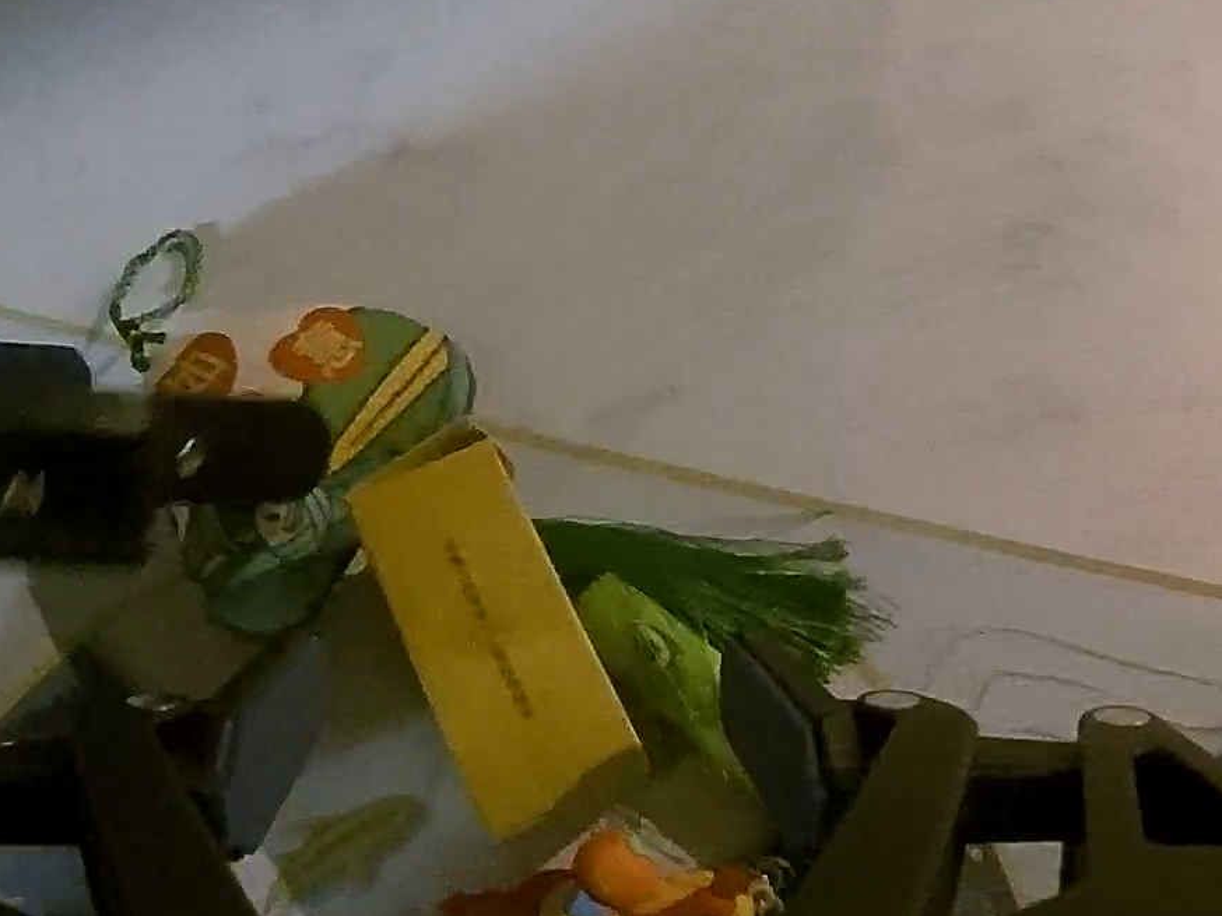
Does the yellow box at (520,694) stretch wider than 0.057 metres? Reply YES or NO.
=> NO
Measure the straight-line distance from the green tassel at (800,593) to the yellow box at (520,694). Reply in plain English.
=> The real-world distance between the green tassel at (800,593) and the yellow box at (520,694) is approximately 6.8 centimetres.
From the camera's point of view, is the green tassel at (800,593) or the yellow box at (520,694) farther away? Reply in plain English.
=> Between the green tassel at (800,593) and the yellow box at (520,694), the one that lies farther from the camera is the green tassel.
